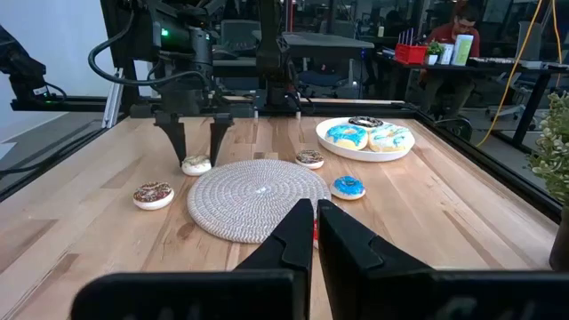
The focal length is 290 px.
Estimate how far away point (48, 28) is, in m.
2.463
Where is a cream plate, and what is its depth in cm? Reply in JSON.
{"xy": [364, 155], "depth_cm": 50.9}
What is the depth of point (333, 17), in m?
3.402
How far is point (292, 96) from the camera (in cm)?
72.9
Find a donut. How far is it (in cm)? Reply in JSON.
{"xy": [153, 196], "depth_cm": 37.3}
